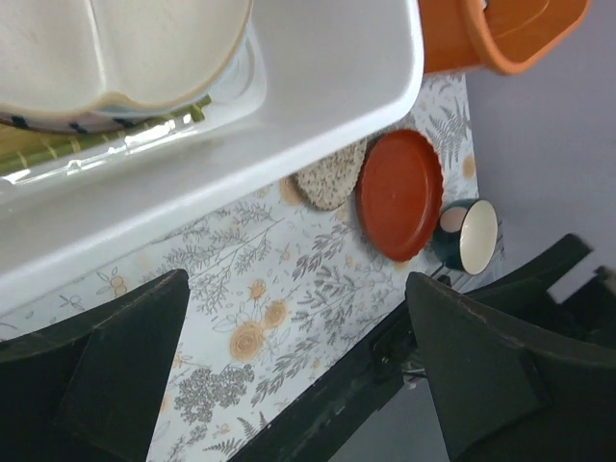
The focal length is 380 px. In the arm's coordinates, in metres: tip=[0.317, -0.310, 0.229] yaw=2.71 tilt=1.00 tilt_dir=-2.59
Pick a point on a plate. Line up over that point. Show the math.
Plate: at (400, 178)
Going straight down, the gripper lands at: (133, 236)
Offset right in the picture ≈ 0.345 m
Offset up in the picture ≈ 0.057 m
Picture right, in the arm's axes = (cos(yaw), sin(yaw)) = (cos(2.71), sin(2.71)) = (-0.908, 0.418)
Picture up, in the arm's axes = (-sin(yaw), cos(yaw)) = (-0.418, -0.908)
Move = offset right · picture right + offset up · picture up = 0.345 · (-0.908, 0.418) + 0.057 · (-0.418, -0.908) = (-0.337, 0.092) m
Target = tip + move = (0.317, -0.310) + (-0.337, 0.092) = (-0.020, -0.218) m
Distance to move = √((-0.337)² + 0.092²) = 0.349 m
Lined up to begin with (within 0.02 m)? 0.349 ≥ 0.02, so no
